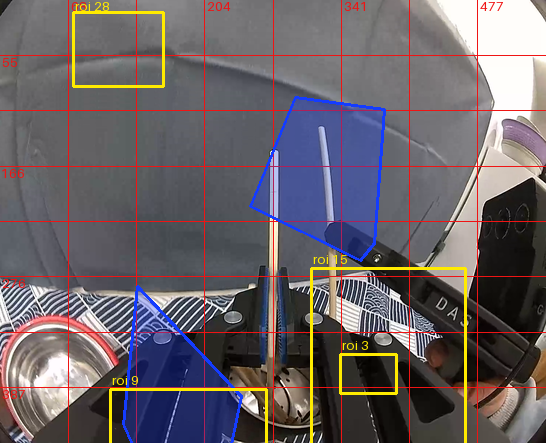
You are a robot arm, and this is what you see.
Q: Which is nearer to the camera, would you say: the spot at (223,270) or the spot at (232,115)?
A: Pretty sure it's the spot at (232,115).
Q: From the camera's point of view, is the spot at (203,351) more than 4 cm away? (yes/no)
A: yes
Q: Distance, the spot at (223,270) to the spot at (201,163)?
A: Around 16.8 cm, point to point.
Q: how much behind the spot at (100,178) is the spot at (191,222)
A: Looks like 7.5 cm.
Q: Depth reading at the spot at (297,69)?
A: It's roughly 19.4 cm from the lens.
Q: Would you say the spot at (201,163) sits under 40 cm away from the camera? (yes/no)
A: yes
